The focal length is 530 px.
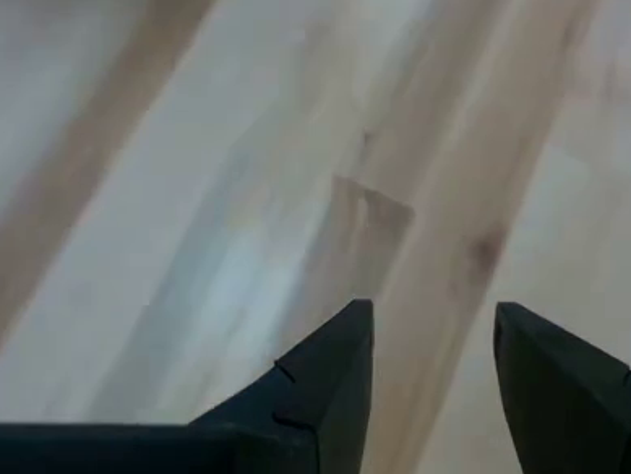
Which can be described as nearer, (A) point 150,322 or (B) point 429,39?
(A) point 150,322

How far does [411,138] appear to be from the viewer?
246mm

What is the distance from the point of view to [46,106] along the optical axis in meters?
0.255

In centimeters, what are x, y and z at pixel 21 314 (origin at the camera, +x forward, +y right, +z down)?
(23.4, -12.0, 3.2)

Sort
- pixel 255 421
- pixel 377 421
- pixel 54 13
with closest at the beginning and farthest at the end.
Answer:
1. pixel 255 421
2. pixel 377 421
3. pixel 54 13

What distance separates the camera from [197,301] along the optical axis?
0.232m

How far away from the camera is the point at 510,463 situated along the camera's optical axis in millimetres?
212

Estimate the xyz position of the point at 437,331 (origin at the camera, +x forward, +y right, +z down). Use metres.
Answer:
(0.225, 0.054, 0.042)

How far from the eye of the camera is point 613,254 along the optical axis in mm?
230

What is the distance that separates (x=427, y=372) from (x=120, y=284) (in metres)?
0.136

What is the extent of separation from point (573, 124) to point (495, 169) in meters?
0.048

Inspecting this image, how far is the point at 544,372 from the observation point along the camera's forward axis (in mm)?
75

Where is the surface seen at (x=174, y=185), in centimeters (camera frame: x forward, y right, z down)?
(24.4, -6.2, -2.3)

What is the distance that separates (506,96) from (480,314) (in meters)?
0.108

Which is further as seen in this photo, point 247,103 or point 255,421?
point 247,103

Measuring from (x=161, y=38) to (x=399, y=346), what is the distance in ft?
0.598

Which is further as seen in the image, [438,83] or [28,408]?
[438,83]

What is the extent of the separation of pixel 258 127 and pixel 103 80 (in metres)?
0.075

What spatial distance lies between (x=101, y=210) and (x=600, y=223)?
227 millimetres

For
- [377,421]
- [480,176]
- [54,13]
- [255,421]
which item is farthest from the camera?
[54,13]

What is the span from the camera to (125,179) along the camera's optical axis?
0.246 meters

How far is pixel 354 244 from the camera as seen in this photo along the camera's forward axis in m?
0.235

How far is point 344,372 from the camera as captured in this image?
0.074 metres
